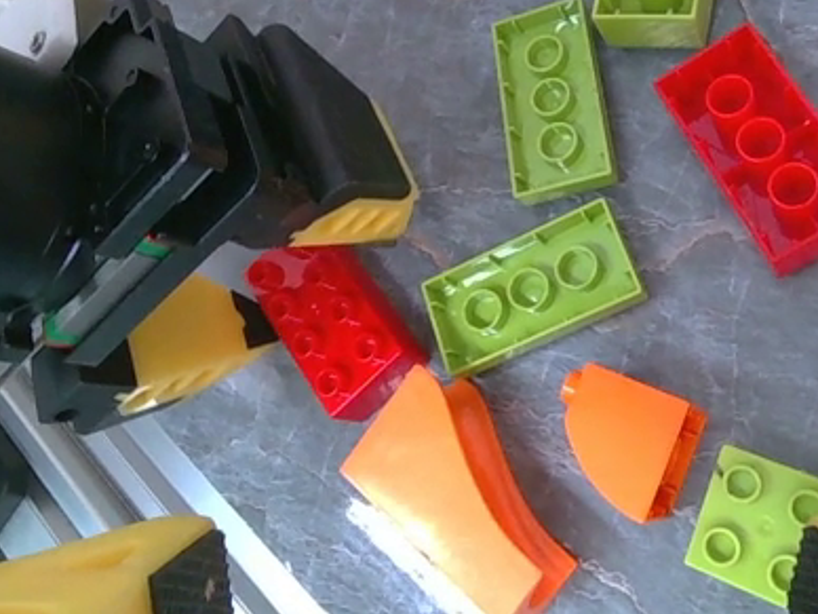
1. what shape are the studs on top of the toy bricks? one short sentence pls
The studs are round.
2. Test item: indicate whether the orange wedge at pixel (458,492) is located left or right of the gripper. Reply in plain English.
For the orange wedge at pixel (458,492), it's left.
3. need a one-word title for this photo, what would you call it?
Bricks
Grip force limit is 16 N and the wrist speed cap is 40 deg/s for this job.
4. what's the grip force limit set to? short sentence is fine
The grip force limit is 16 N.
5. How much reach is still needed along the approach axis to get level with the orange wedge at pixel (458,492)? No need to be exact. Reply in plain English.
About 10 centimetres along the axis.
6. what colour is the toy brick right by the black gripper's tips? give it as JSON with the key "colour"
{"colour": "red"}
